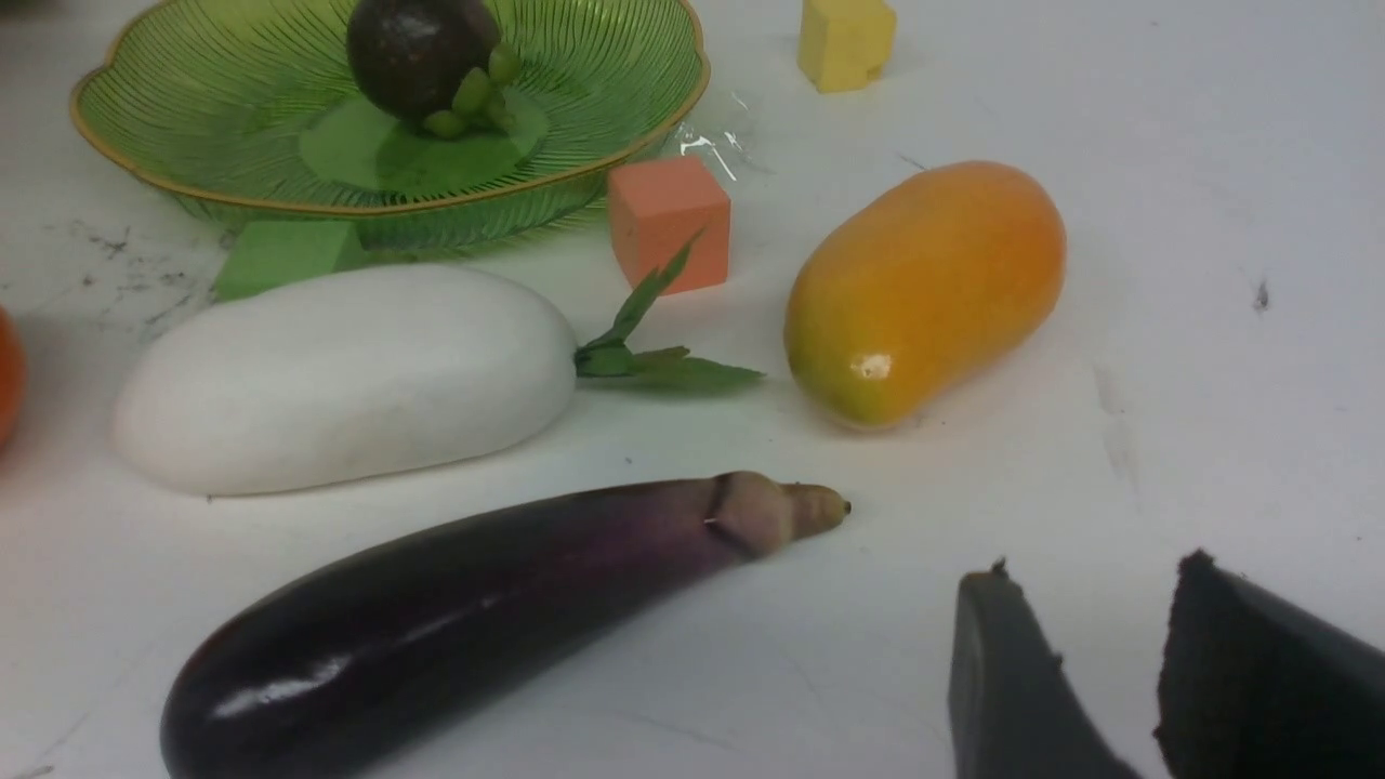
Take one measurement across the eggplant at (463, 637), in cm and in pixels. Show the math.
Actual span ≈ 4.0 cm
Endpoints: (408, 536), (495, 696)
Apparent span = sqrt((495 - 408)^2 + (696 - 536)^2) = 182 px
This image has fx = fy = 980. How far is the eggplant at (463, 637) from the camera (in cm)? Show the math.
Distance = focal length * actual span / apparent span = 980 * 4.0 / 182 = 21.5 cm
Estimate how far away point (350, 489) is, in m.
0.285
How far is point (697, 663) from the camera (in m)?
0.244
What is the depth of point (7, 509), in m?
0.279
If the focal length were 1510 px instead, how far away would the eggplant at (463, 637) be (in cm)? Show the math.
Distance = focal length * actual span / apparent span = 1510 * 4.0 / 182 = 33.2 cm
